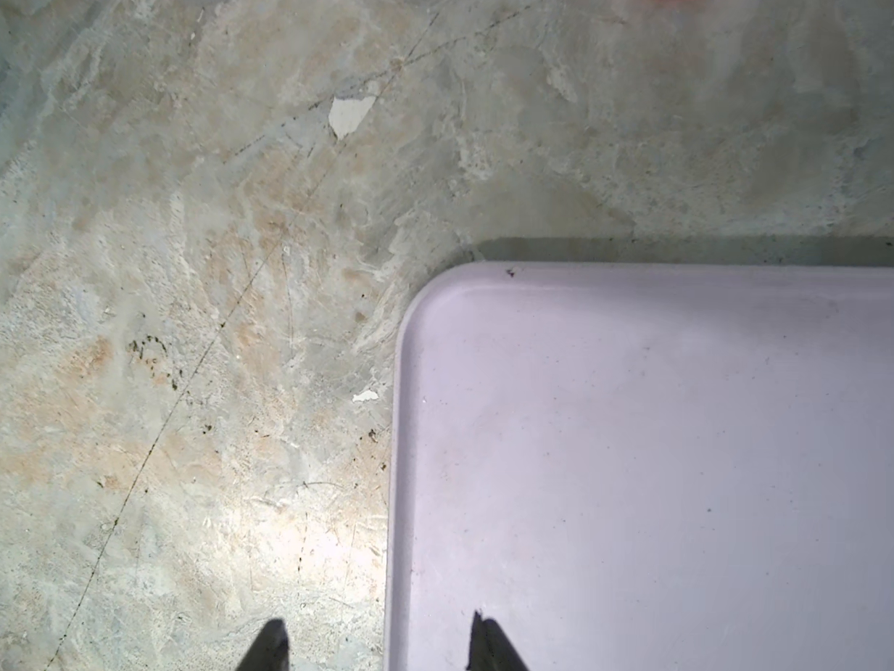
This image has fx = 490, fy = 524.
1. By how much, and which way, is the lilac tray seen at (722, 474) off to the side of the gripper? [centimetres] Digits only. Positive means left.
-13.4
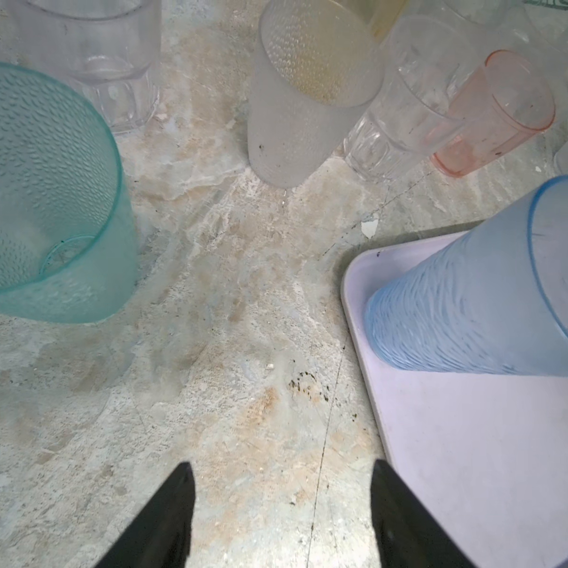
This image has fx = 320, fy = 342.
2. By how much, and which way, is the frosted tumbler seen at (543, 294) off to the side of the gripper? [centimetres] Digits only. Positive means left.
-9.8
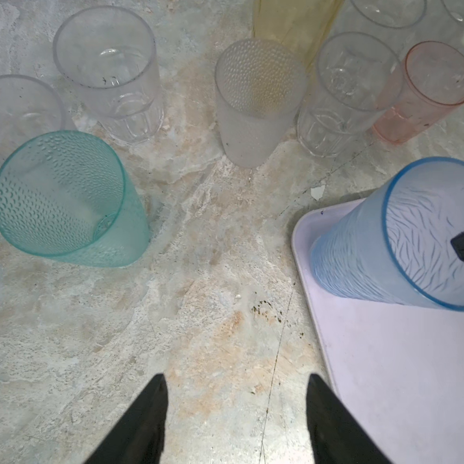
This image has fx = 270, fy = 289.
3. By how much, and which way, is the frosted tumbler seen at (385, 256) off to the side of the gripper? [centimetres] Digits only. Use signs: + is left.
-8.2
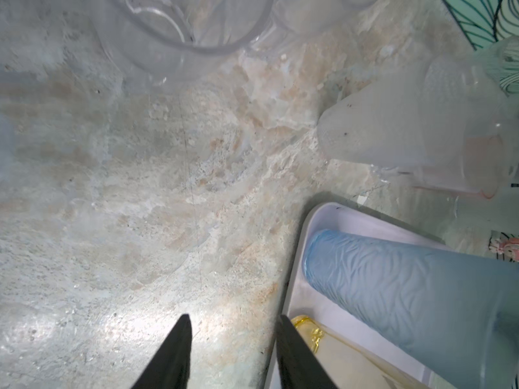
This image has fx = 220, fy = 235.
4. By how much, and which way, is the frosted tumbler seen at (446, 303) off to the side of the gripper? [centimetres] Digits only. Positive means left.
-12.8
